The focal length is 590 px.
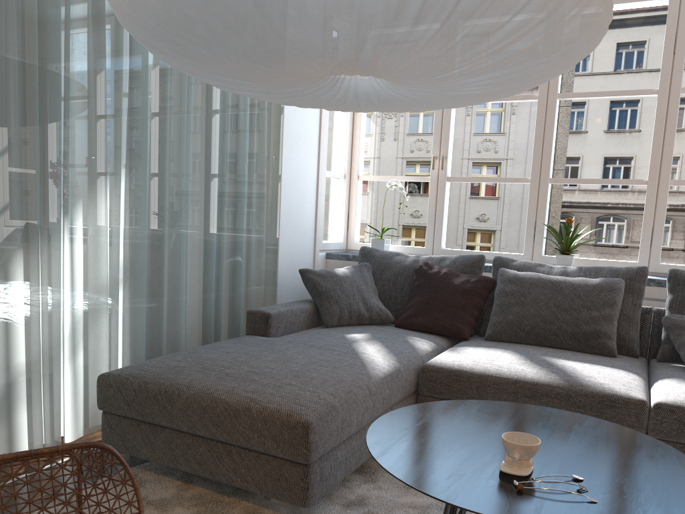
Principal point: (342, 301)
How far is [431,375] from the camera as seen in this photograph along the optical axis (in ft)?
8.89

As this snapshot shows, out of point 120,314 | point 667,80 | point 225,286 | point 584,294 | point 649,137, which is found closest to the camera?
point 120,314

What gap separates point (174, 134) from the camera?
280 cm

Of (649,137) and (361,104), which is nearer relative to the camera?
(361,104)

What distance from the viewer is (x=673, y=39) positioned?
11.3ft

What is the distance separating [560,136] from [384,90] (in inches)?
2308

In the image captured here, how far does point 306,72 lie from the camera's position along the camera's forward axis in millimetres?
1681

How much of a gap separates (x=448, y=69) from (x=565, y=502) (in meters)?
1.12

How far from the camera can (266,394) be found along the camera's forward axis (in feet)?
6.78

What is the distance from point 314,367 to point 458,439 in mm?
941

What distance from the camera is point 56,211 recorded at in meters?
2.28

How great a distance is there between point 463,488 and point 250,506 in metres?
1.07

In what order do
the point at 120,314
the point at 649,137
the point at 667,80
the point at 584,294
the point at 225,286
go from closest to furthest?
the point at 120,314
the point at 584,294
the point at 225,286
the point at 667,80
the point at 649,137

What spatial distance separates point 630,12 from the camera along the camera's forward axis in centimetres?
5124

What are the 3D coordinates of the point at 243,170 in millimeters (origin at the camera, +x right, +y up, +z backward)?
(-554, 731, -3297)

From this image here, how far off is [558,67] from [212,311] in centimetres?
211

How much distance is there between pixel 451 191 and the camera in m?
61.2

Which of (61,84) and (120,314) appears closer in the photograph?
(61,84)

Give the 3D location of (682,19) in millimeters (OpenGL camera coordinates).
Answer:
(1968, 1629, -3422)

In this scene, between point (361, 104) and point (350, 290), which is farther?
point (350, 290)

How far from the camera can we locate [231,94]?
3.14m

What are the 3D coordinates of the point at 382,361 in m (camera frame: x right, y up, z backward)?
(0.18, -0.27, -2.62)

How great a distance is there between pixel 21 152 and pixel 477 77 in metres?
1.61
